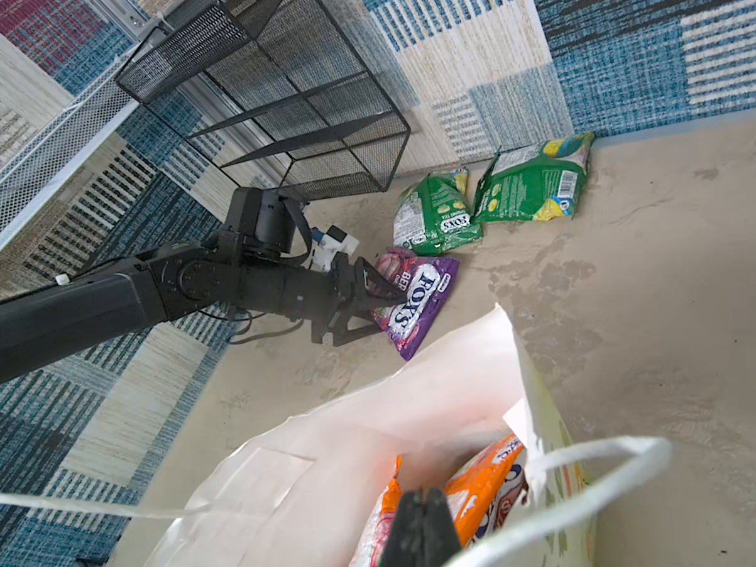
Tearing strips off a print of this image starting at its top, which of the purple packet located at <421, 275> or the green packet located at <534, 180> is torn away first?
the green packet
If this photo were rotated a quarter turn anticlockwise, which part would the green packet located at <534, 180> end up in, top or bottom?
top
